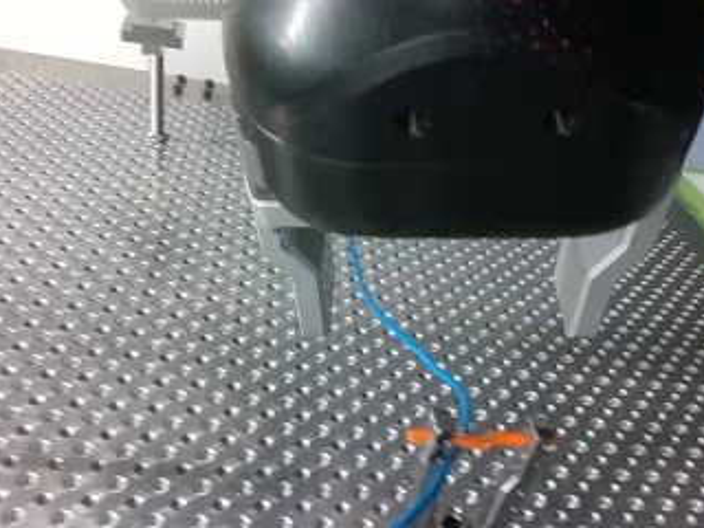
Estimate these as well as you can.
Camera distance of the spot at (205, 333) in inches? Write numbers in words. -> Seventeen inches.
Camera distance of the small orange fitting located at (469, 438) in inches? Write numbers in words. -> Fifteen inches.
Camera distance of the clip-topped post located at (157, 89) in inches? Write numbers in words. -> Twenty-four inches.
